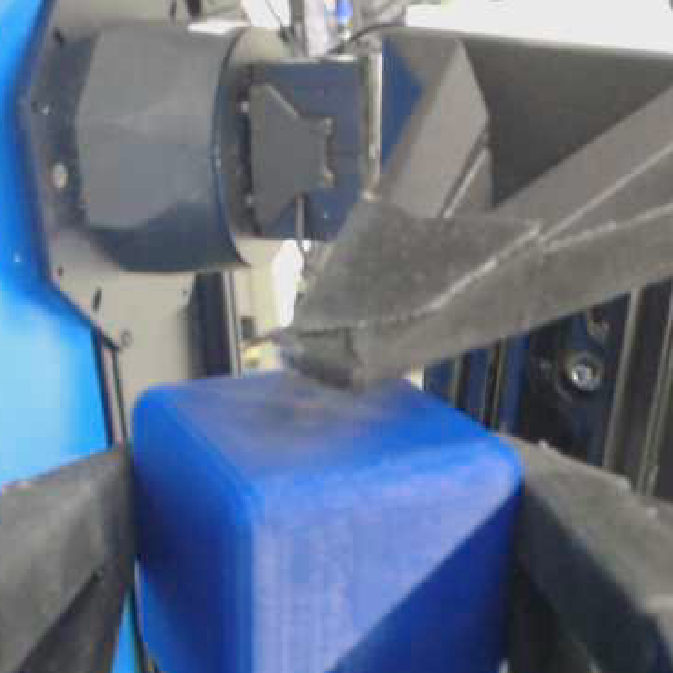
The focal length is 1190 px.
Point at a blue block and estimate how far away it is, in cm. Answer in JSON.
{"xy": [319, 571], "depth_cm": 12.5}
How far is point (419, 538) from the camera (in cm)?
12.8
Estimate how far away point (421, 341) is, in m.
0.145
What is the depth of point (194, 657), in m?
0.137
